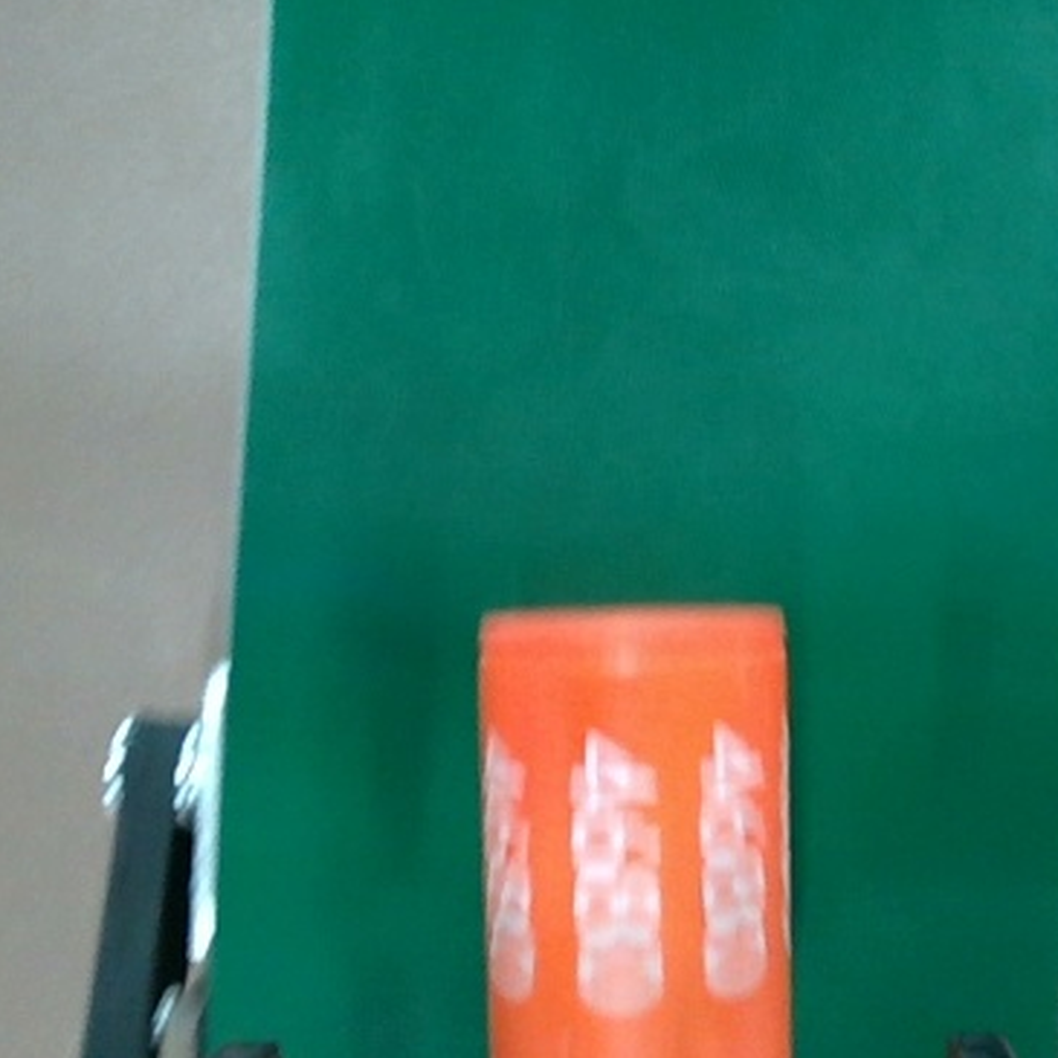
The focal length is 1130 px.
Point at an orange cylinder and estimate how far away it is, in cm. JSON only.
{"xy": [636, 720], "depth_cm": 15.0}
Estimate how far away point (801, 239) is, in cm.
18.9
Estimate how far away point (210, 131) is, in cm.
24.2
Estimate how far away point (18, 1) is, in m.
0.23
